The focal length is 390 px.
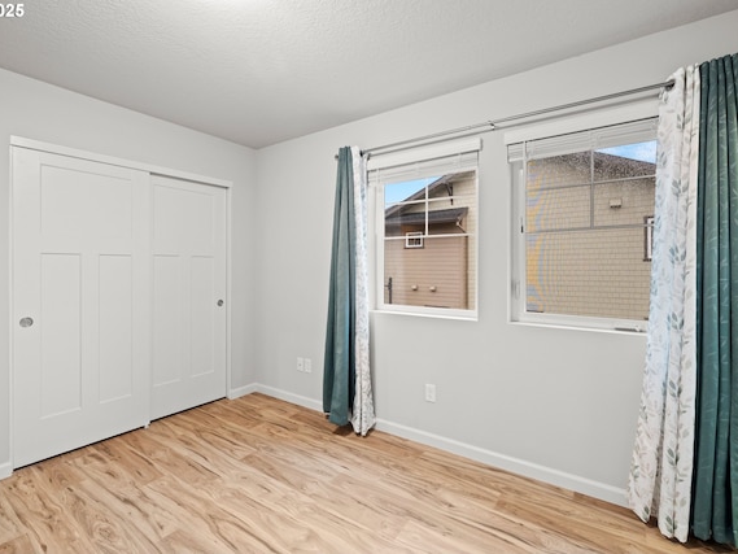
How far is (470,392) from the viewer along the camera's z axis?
97.8 inches

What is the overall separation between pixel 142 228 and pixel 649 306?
3.36 metres

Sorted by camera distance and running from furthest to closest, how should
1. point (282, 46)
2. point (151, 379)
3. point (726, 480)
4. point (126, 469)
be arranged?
point (151, 379) > point (126, 469) > point (282, 46) > point (726, 480)

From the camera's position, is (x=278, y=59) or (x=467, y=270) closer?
(x=278, y=59)

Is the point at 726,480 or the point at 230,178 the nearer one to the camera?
the point at 726,480

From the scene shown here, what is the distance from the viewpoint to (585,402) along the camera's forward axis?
2084 mm

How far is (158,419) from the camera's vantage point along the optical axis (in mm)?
3152

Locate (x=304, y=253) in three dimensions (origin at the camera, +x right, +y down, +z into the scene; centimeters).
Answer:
(-56, -21, 341)

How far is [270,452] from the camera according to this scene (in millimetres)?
2617

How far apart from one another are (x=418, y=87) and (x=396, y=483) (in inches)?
95.5

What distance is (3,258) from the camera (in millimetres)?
2333

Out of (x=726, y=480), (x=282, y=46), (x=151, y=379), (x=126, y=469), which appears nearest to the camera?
(x=726, y=480)

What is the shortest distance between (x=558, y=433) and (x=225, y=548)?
1.80 metres

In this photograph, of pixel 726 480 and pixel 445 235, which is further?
pixel 445 235

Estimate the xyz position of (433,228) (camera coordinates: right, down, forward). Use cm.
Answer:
(47, -34, 275)

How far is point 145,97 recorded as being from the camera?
269cm

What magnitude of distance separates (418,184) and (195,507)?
7.80 ft

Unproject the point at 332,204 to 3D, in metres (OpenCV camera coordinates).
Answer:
(-0.29, -0.60, 3.20)

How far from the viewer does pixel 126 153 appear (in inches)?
114

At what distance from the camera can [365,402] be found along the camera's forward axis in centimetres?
284

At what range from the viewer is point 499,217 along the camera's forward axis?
2.36 meters

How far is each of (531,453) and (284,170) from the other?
2.96m

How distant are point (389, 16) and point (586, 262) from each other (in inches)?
64.6
